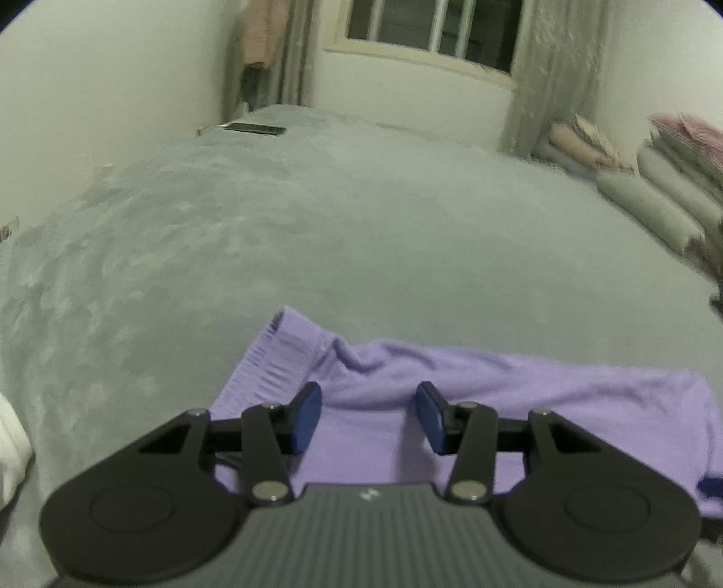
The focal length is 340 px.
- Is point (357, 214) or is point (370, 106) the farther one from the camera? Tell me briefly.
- Point (370, 106).
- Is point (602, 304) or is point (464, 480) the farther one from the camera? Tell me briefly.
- Point (602, 304).
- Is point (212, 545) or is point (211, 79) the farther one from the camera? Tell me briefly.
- Point (211, 79).
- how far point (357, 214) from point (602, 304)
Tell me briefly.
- 12.2 inches or so.
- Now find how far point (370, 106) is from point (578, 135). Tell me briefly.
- Best guess: 56.9 inches.
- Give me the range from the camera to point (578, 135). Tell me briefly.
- It's 65.6 inches away.
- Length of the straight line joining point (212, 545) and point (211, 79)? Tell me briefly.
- Close to 91.6 inches.
